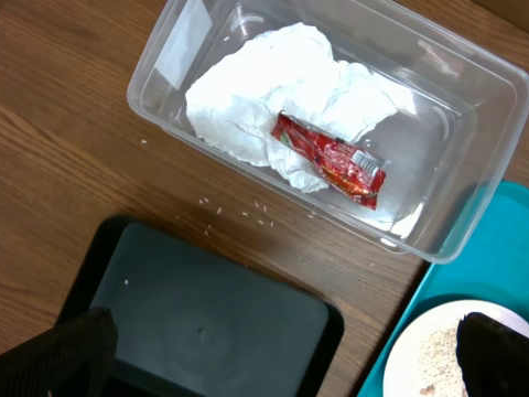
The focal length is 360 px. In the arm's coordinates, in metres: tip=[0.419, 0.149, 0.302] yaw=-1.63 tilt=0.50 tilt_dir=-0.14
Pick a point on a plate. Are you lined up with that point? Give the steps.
Plate: pixel (401, 363)
Where the gripper would land: (276, 242)
Gap right in the picture ≈ 0.140 m
Gap up in the picture ≈ -0.131 m
Picture right, in the arm's axes = (cos(yaw), sin(yaw)) = (cos(-1.63), sin(-1.63)) = (-0.059, -0.998)
Picture up, in the arm's axes = (-sin(yaw), cos(yaw)) = (0.998, -0.059)
Move = gap right × picture right + gap up × picture up = 0.140 × (-0.059, -0.998) + (-0.131) × (0.998, -0.059) = (-0.139, -0.132) m
Goal = tip + move = (0.419, 0.149) + (-0.139, -0.132) = (0.280, 0.017) m
Distance to move = √((-0.139)² + (-0.132)²) = 0.192 m
Lined up (within 0.02 m)? 0.192 ≥ 0.02, so no
